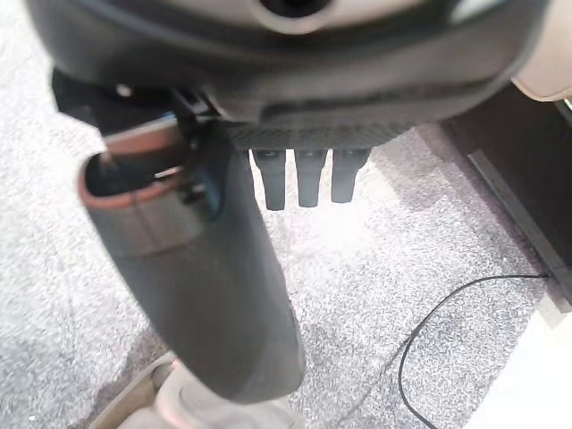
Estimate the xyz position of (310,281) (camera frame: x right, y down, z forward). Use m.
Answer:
(0.047, 0.101, 0.466)

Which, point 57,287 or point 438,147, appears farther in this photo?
point 438,147

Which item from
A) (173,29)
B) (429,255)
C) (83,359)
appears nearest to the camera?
(173,29)

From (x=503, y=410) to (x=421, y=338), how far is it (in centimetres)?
19.0

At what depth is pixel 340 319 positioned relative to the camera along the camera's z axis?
458 millimetres

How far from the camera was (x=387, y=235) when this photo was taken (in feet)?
1.64

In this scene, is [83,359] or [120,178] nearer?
[120,178]

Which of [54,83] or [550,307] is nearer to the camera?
[54,83]

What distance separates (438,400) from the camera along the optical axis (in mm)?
451

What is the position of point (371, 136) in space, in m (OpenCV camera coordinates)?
(0.023, -0.023, 0.072)

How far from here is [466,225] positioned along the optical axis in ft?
1.72

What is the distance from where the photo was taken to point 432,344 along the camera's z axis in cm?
46.8

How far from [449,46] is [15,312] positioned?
0.58 metres

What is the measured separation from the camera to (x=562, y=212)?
444 millimetres

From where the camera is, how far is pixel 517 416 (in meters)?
0.46

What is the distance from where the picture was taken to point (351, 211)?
501 millimetres

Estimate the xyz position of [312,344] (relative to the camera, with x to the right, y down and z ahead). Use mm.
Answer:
(48, 200, 445)

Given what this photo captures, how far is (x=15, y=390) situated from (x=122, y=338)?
0.521 feet

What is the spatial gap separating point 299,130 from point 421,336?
0.51 meters

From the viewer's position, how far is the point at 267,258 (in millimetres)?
71

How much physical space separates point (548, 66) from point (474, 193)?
0.28 meters

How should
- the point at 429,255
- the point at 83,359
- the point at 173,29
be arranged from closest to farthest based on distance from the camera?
1. the point at 173,29
2. the point at 83,359
3. the point at 429,255

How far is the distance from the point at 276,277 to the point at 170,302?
0.091ft
